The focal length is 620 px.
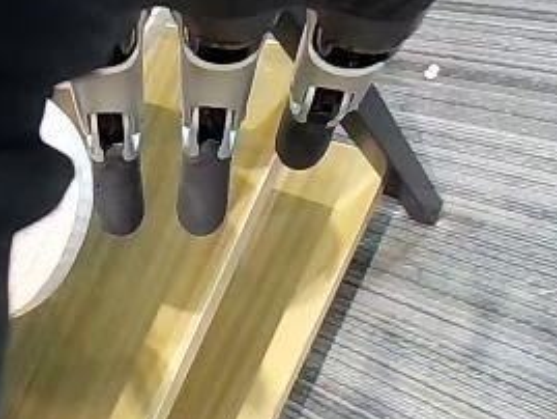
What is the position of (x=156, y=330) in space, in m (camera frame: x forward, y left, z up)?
(0.375, 0.075, -0.075)

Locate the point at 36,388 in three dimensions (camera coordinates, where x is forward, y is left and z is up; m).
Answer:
(0.388, 0.159, -0.118)

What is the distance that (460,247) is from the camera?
58.7 centimetres

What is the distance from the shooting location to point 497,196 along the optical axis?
23.08 inches

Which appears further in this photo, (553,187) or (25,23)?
(553,187)

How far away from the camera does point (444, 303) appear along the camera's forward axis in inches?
22.86

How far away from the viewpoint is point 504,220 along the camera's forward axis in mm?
578

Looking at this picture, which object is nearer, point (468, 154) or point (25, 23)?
point (25, 23)

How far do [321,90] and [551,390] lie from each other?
473mm

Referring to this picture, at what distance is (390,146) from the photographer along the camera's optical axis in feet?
1.569

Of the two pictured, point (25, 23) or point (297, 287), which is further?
point (297, 287)

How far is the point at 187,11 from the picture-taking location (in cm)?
7.7

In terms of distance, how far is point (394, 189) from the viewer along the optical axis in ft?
1.785

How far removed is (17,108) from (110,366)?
0.352m

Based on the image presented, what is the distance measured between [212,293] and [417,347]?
26.7cm

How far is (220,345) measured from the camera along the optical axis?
1.762 ft

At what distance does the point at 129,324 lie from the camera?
379 mm

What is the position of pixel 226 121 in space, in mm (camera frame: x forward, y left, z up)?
(143, 12, 20)

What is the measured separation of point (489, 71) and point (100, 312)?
16.81 inches

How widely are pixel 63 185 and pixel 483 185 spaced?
57.0 cm

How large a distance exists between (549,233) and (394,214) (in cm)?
12.8
